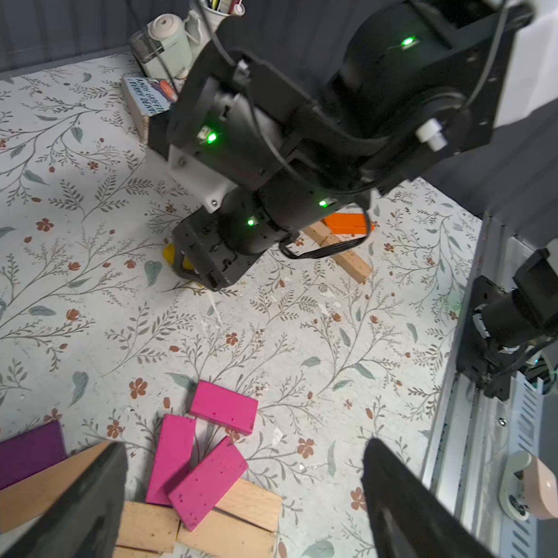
measured fingertip distance to the magenta block at (176, 435): 7.5 inches
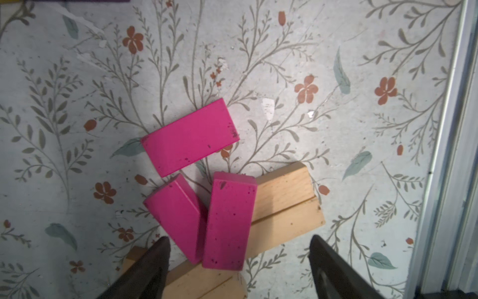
measured fingertip distance to the magenta block at (234, 188): 1.1 inches
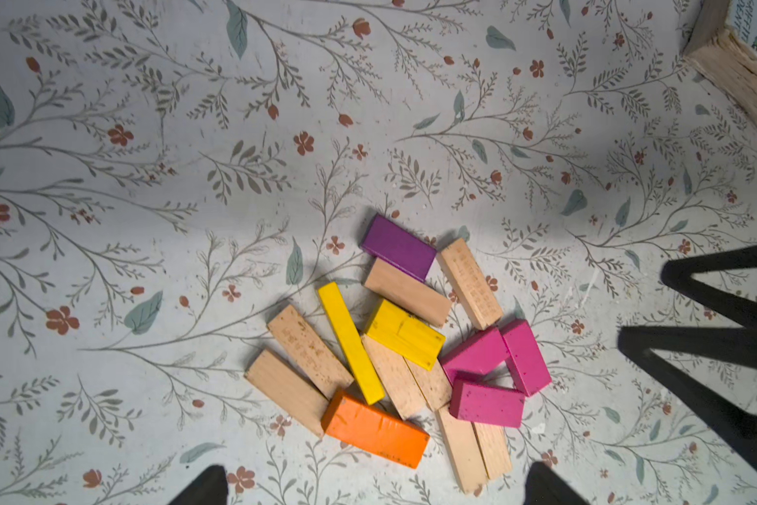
measured fingertip distance to the yellow block at (395, 327): 6.3 inches
